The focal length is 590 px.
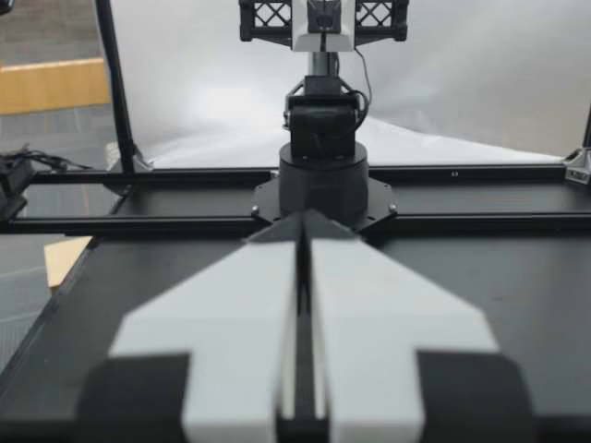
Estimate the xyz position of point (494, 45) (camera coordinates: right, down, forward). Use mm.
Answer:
(324, -297, 945)

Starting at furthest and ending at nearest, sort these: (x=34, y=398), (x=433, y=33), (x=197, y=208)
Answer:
(x=433, y=33)
(x=197, y=208)
(x=34, y=398)

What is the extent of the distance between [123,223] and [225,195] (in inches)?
6.61

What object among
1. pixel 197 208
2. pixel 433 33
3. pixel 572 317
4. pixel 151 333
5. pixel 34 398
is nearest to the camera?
pixel 151 333

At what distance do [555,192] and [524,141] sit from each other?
210 mm

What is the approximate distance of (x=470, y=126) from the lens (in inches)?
40.00

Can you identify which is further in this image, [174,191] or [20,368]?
[174,191]

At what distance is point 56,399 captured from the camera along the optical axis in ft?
1.601

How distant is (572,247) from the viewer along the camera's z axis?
0.684m

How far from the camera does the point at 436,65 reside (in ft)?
3.205

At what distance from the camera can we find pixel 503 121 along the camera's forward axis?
99.9cm

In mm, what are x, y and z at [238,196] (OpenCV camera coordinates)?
(-77, -49, 842)

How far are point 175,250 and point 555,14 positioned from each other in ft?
2.231

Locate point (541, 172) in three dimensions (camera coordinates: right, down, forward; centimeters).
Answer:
(36.4, -8.5, 86.1)

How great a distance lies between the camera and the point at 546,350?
525 millimetres

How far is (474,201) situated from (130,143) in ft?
1.743

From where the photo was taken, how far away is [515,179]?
861mm

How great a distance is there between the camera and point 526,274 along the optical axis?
636 millimetres

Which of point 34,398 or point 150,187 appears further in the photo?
point 150,187

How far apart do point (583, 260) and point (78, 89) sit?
9.133 ft

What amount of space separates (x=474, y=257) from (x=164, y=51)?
574 mm

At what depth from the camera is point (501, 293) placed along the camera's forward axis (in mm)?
605

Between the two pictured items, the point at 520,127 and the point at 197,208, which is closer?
the point at 197,208
